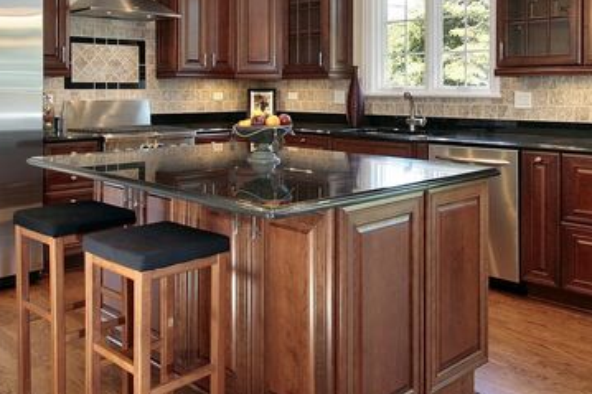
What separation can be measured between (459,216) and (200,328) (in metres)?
1.05

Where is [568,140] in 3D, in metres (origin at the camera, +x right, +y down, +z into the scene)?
(1.60, -0.35, 3.98)

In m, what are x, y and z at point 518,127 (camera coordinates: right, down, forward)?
(1.52, -0.49, 4.58)

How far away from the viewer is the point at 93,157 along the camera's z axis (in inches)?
113

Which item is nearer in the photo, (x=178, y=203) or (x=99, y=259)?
(x=99, y=259)

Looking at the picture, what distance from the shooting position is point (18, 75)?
386 centimetres

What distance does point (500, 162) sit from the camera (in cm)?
396

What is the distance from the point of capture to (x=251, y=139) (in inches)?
109

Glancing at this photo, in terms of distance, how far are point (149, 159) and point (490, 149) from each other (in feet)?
6.94

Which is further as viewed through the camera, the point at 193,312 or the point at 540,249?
the point at 540,249

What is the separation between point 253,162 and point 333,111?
10.3 ft

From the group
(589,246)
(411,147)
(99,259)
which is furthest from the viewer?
(411,147)

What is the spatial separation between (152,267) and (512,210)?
2622 mm

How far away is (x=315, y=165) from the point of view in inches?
104

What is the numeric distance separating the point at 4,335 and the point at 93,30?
256 cm

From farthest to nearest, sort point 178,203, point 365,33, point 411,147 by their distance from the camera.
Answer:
point 365,33 → point 411,147 → point 178,203

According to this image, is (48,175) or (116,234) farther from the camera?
(48,175)

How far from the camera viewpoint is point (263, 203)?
1.81m

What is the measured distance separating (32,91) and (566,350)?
128 inches

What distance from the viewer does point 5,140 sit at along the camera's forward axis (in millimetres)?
3874

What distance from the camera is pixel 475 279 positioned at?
2.63 metres

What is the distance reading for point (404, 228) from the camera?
226 cm

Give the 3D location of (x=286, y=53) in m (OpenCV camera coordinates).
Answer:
(-0.09, -1.23, 5.53)
